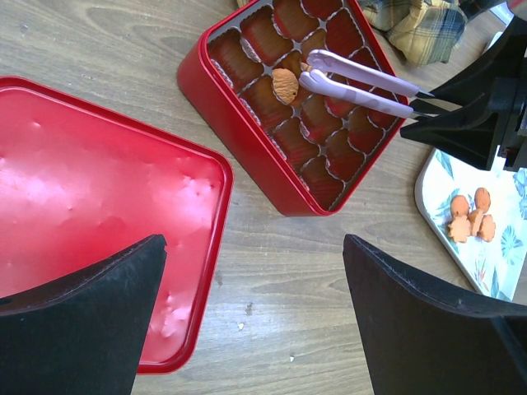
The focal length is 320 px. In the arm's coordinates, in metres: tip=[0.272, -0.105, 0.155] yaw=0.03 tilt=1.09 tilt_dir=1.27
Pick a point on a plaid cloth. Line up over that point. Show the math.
Plaid cloth: at (425, 29)
Going straight down, the gripper lands at: (169, 241)
Offset right in the picture ≈ 0.299 m
Offset up in the picture ≈ 0.266 m
Picture right, in the arm's axes = (cos(yaw), sin(yaw)) = (cos(0.03), sin(0.03)) = (1.000, 0.030)
Picture up, in the arm's axes = (-sin(yaw), cos(yaw)) = (-0.030, 1.000)
Move = offset right * picture right + offset up * picture up = 0.299 * (1.000, 0.030) + 0.266 * (-0.030, 1.000) = (0.291, 0.275) m
Target = tip + move = (0.272, -0.105) + (0.291, 0.275) = (0.563, 0.170) m
Length of the move = sqrt(0.291^2 + 0.275^2) = 0.400 m
Already lined up (within 0.02 m)? 0.400 >= 0.02, so no
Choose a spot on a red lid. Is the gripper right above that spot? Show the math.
Red lid: at (95, 180)
Going straight down, the gripper lands at: (169, 241)
Offset right in the picture ≈ -0.058 m
Offset up in the picture ≈ 0.046 m
Picture right, in the arm's axes = (cos(yaw), sin(yaw)) = (cos(0.03), sin(0.03)) = (1.000, 0.030)
Picture up, in the arm's axes = (-sin(yaw), cos(yaw)) = (-0.030, 1.000)
Move = offset right * picture right + offset up * picture up = -0.058 * (1.000, 0.030) + 0.046 * (-0.030, 1.000) = (-0.059, 0.044) m
Target = tip + move = (0.272, -0.105) + (-0.059, 0.044) = (0.213, -0.061) m
Length of the move = sqrt((-0.059)^2 + 0.044^2) = 0.074 m
Lined up (within 0.02 m)? 0.074 >= 0.02, so no
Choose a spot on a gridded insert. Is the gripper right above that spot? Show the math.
Gridded insert: at (326, 137)
Going straight down, the gripper lands at: (169, 241)
Offset right in the picture ≈ 0.147 m
Offset up in the picture ≈ 0.104 m
Picture right, in the arm's axes = (cos(yaw), sin(yaw)) = (cos(0.03), sin(0.03)) = (1.000, 0.030)
Picture up, in the arm's axes = (-sin(yaw), cos(yaw)) = (-0.030, 1.000)
Move = offset right * picture right + offset up * picture up = 0.147 * (1.000, 0.030) + 0.104 * (-0.030, 1.000) = (0.144, 0.108) m
Target = tip + move = (0.272, -0.105) + (0.144, 0.108) = (0.416, 0.003) m
Length of the move = sqrt(0.144^2 + 0.108^2) = 0.180 m
Lined up (within 0.02 m)? 0.180 >= 0.02, so no
